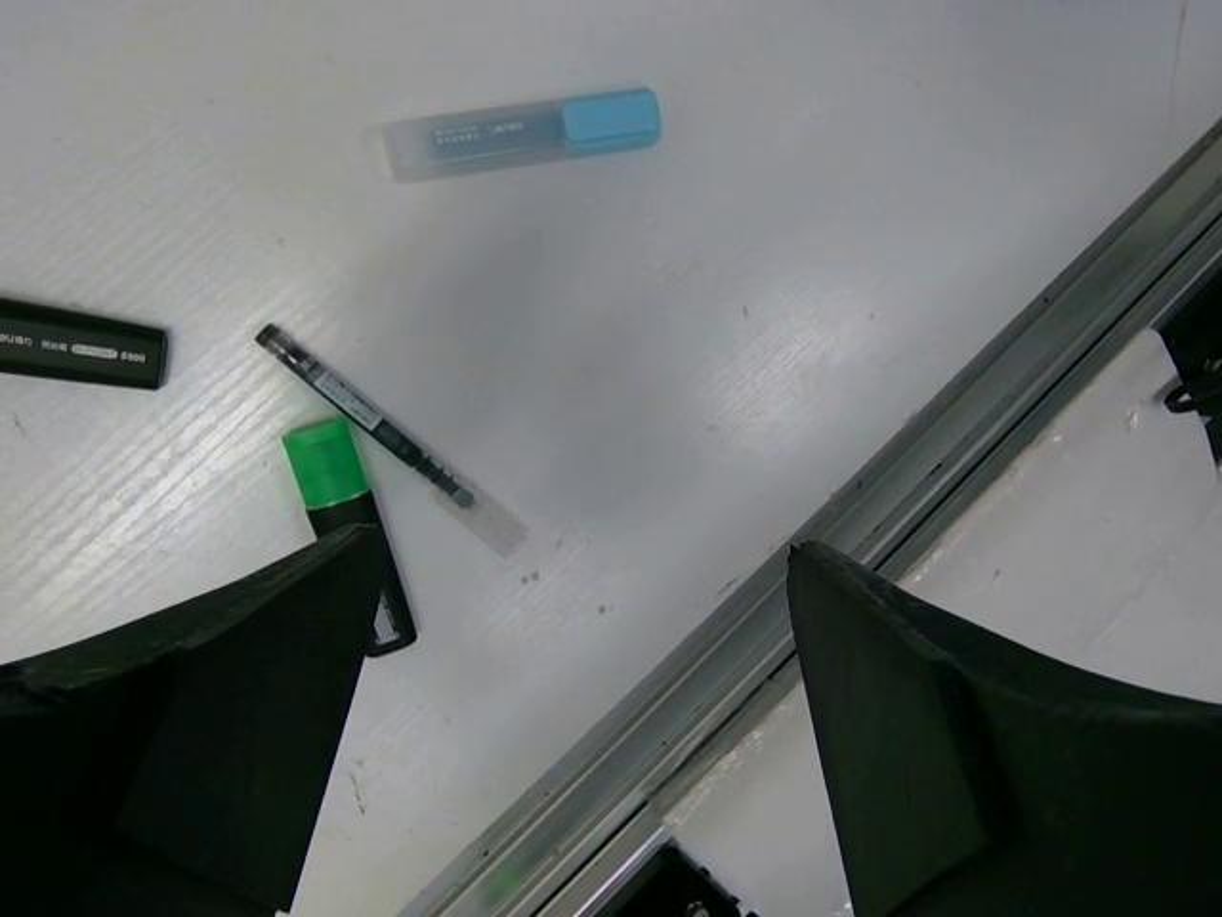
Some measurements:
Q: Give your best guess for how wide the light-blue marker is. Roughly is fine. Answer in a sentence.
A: To fit around the light-blue marker, the fingers should spread 0.02 metres.
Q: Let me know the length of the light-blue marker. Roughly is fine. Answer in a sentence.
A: The span of the light-blue marker along its longest direction is 0.12 metres.
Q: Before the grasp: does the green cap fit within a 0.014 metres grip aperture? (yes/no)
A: no
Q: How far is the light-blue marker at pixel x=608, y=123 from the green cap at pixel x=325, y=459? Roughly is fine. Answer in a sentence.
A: Measured point to point, the light-blue marker at pixel x=608, y=123 and the green cap at pixel x=325, y=459 are 0.18 metres apart.
